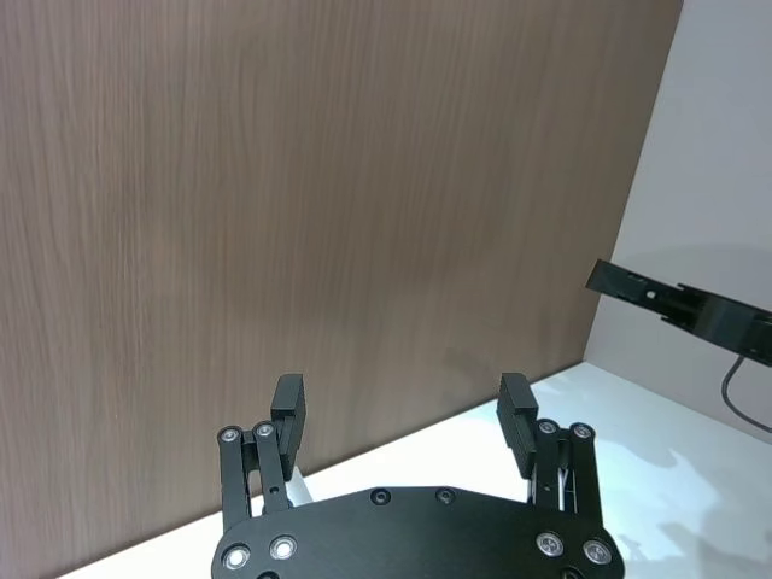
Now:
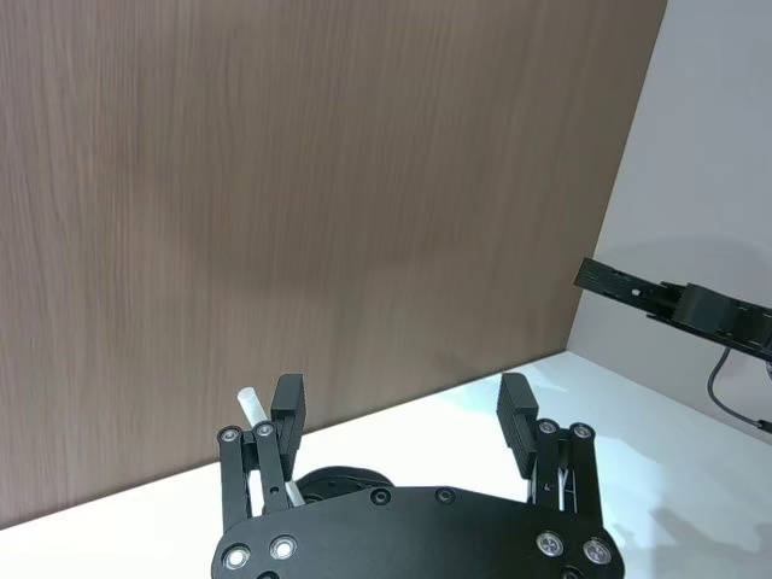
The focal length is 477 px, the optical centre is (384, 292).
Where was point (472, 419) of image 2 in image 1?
[496, 441]
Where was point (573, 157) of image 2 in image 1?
[592, 163]
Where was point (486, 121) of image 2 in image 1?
[508, 130]
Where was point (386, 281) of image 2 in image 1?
[407, 303]
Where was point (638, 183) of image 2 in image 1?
[656, 187]
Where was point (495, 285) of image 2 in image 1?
[514, 298]
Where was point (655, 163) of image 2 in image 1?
[674, 166]
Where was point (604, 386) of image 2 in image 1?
[625, 397]
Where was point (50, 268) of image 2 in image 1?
[50, 315]
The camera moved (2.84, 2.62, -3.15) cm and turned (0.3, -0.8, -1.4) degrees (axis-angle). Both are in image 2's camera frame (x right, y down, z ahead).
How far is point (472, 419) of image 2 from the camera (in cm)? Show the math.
Match in image 1: (496, 441)
Lens distortion: small
Without the rotation = (496, 441) rotated by (-0.3, 0.8, 1.4) degrees = (500, 447)
Disparity in x = 500 - 472 = 28 px
Pixels from centre = 500 - 384 = 116 px
Depth = (focal length × move right - pixels from centre × move ahead) / disparity = (477 × 2.84 - 116 × (-3.15)) / 28 = (1354.68 - (-365.4)) / 28 = 1720.08 / 28 = 61.4 cm
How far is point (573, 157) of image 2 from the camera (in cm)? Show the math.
Match in image 1: (592, 163)
Lens distortion: small
Without the rotation = (592, 163) rotated by (-0.3, 0.8, 1.4) degrees = (603, 170)
Disparity in x = 603 - 573 = 30 px
Pixels from centre = 603 - 384 = 219 px
Depth = (focal length × move right - pixels from centre × move ahead) / disparity = (477 × 2.84 - 219 × (-3.15)) / 30 = (1354.68 - (-689.85)) / 30 = 2044.53 / 30 = 68.2 cm
